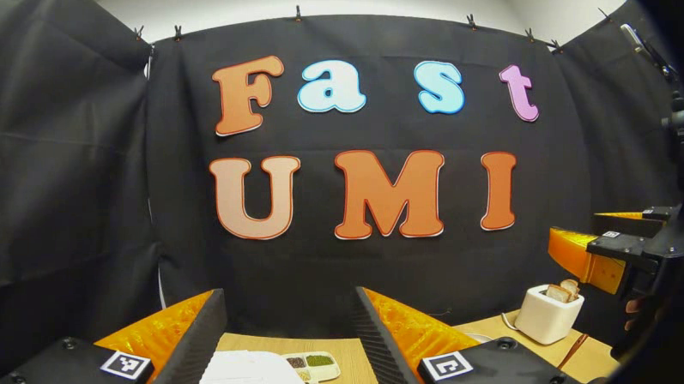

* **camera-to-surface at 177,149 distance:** 90.4 centimetres.
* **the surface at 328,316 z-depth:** 86.1 centimetres.
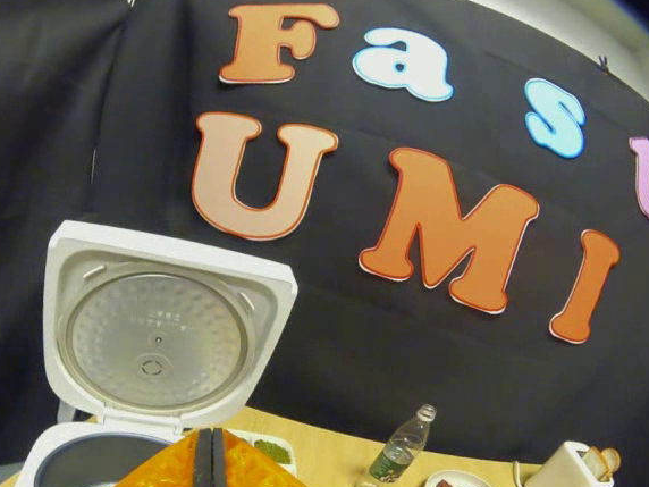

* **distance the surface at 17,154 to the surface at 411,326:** 93.2 centimetres.
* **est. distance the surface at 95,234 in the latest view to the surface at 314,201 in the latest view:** 55.4 centimetres.
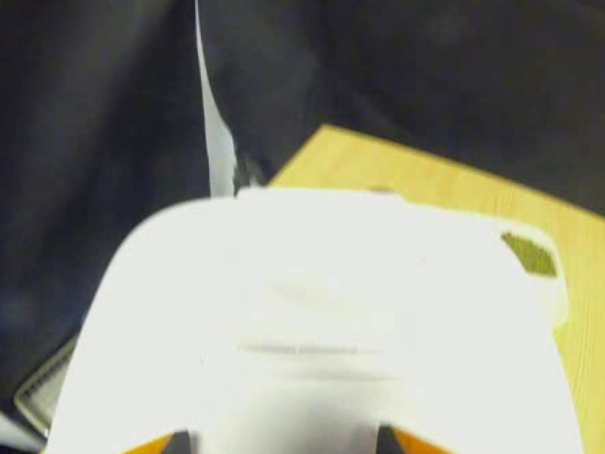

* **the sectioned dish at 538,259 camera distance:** 47.0 centimetres.
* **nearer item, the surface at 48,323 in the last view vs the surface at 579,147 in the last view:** The surface at 579,147 in the last view.
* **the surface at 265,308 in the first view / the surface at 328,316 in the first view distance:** 22.9 centimetres.
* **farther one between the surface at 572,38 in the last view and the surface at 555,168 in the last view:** The surface at 555,168 in the last view.
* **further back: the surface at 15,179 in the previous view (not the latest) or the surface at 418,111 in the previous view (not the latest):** The surface at 418,111 in the previous view (not the latest).
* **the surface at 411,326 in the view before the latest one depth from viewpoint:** 74.5 centimetres.
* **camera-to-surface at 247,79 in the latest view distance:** 82.5 centimetres.
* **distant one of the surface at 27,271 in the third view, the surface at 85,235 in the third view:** The surface at 85,235 in the third view.
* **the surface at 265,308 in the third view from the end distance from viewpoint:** 88.3 centimetres.
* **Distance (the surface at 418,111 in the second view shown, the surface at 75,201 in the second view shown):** 86.8 centimetres.
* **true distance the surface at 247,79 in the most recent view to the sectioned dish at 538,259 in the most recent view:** 64.7 centimetres.
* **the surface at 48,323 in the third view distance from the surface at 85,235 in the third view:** 20.5 centimetres.
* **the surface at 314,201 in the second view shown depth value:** 77.9 centimetres.
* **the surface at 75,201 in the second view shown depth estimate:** 76.2 centimetres.
